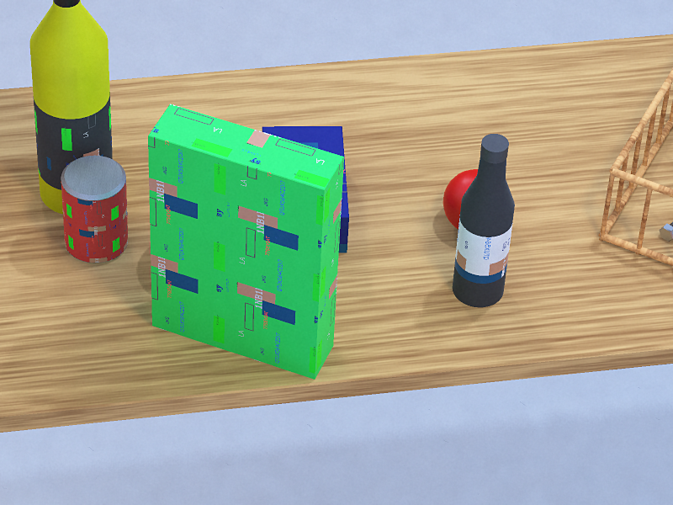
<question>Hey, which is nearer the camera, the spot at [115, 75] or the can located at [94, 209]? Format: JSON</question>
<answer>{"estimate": "can located at [94, 209]"}</answer>
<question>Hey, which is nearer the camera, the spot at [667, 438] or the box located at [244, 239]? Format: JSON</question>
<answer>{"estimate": "box located at [244, 239]"}</answer>
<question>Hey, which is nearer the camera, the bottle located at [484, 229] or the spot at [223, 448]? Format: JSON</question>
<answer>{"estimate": "bottle located at [484, 229]"}</answer>
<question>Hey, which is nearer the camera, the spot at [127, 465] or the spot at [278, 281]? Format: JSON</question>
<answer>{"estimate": "spot at [278, 281]"}</answer>
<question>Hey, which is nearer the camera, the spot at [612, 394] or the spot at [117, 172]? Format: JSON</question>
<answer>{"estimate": "spot at [117, 172]"}</answer>
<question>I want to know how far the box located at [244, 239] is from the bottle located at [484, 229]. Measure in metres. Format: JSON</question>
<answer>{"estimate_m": 0.29}</answer>
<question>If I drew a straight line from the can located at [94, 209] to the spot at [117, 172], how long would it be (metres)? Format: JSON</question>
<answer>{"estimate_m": 0.05}</answer>
